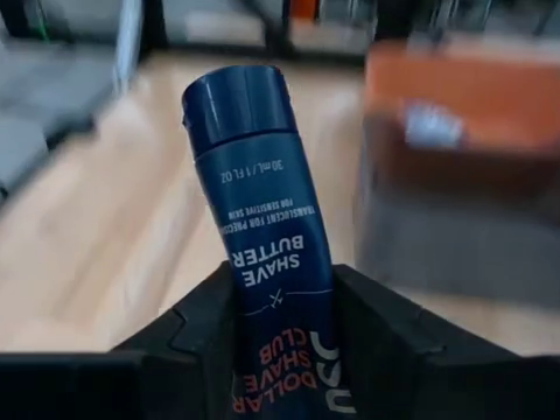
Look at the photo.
From this vantage point, how far off is the dark blue packet at column 249, row 175? -> About 0.09 m from the camera.
For this image, determine the depth of point column 9, row 138. -> 1.79 m from the camera.
Is it more than 0.037 m from the camera to point column 369, row 285? (Y/N) -> Y
depth of point column 354, row 250 relative to point column 466, row 357, how much more -> 0.26 m, approximately.
Find the distance between point column 316, row 102 and the camera. -> That's 0.50 m.
Find how much deeper point column 348, row 159 is than point column 36, row 247 in this image. -> Around 0.12 m deeper.
